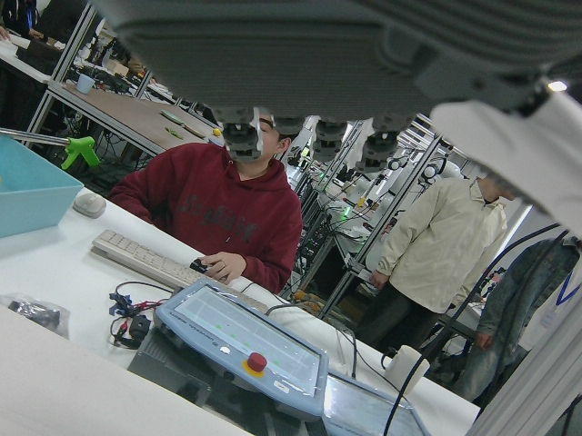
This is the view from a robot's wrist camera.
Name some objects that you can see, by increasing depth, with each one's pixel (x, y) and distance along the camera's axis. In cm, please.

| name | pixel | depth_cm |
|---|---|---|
| clear plastic bag | [51, 316] | 62.6 |
| light blue plastic bin | [35, 193] | 75.1 |
| white keyboard | [117, 247] | 90.1 |
| white computer mouse | [90, 204] | 102.0 |
| green plastic clamp | [84, 146] | 108.1 |
| white mug | [400, 366] | 110.4 |
| white mug | [85, 83] | 218.4 |

